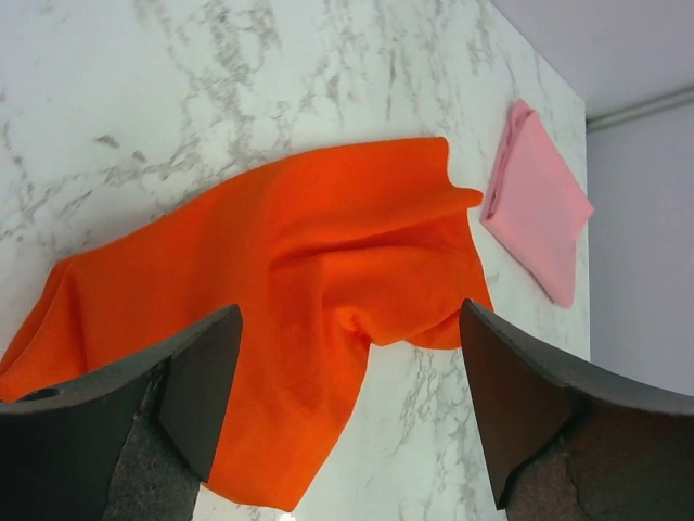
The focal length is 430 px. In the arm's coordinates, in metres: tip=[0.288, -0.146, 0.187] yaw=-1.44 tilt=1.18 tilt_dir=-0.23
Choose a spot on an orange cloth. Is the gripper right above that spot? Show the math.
Orange cloth: at (341, 249)
Going straight down, the gripper lands at: (174, 324)
Gap right in the picture ≈ 0.131 m
Gap up in the picture ≈ 0.066 m
Picture right, in the arm's axes = (cos(yaw), sin(yaw)) = (cos(-1.44), sin(-1.44)) = (0.130, -0.991)
Picture up, in the arm's axes = (-sin(yaw), cos(yaw)) = (0.991, 0.130)
Move = gap right * picture right + gap up * picture up = 0.131 * (0.130, -0.991) + 0.066 * (0.991, 0.130) = (0.082, -0.121) m
New position = tip + move = (0.288, -0.146) + (0.082, -0.121) = (0.370, -0.267) m
Distance to move = sqrt(0.082^2 + (-0.121)^2) = 0.146 m
Lined up (within 0.02 m)? 0.146 >= 0.02, so no
